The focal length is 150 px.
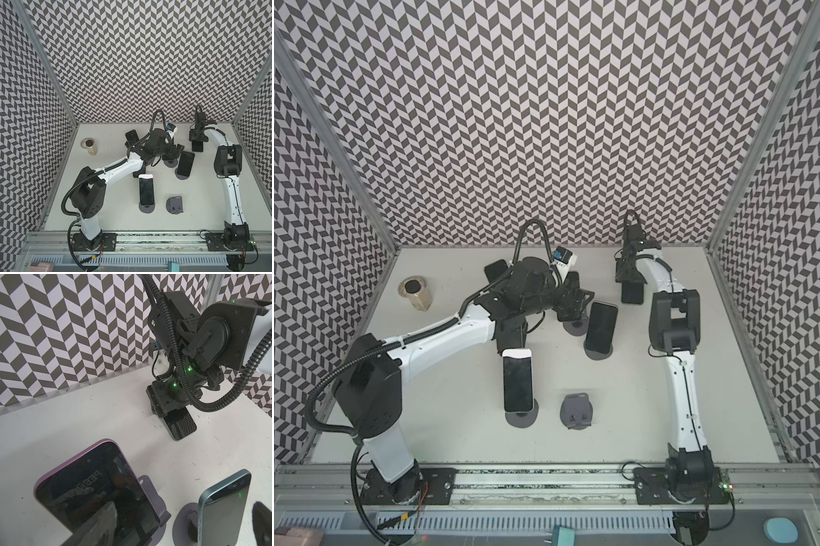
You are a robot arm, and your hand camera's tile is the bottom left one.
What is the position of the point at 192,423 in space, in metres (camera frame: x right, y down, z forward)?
(0.148, 0.033, 0.371)

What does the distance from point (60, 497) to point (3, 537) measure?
19.7 centimetres

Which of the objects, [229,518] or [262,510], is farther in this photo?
[229,518]

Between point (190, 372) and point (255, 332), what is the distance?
0.102m

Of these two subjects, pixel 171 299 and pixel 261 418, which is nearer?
pixel 171 299

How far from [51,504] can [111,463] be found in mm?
53

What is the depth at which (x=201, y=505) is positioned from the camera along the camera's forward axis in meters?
0.132

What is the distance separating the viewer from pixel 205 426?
1.250 ft

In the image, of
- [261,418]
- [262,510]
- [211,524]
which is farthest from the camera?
[261,418]

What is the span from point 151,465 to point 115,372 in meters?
0.303

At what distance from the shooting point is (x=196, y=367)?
0.210 metres

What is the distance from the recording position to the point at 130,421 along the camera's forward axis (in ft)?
1.281

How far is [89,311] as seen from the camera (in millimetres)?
385

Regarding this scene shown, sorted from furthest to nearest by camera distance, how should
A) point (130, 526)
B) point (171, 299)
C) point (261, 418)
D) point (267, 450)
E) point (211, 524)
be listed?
point (261, 418), point (267, 450), point (171, 299), point (130, 526), point (211, 524)

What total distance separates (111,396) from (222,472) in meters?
0.327

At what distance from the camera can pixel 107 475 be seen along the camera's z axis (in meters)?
0.166

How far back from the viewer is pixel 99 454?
0.520 ft

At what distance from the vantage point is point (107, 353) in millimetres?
469

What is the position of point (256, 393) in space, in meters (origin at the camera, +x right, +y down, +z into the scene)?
(0.442, -0.060, 0.475)

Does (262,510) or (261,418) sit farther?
(261,418)

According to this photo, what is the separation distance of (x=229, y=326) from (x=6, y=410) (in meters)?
0.459

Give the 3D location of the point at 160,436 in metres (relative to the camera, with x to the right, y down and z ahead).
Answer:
(0.061, 0.061, 0.364)

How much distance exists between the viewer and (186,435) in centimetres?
36.2
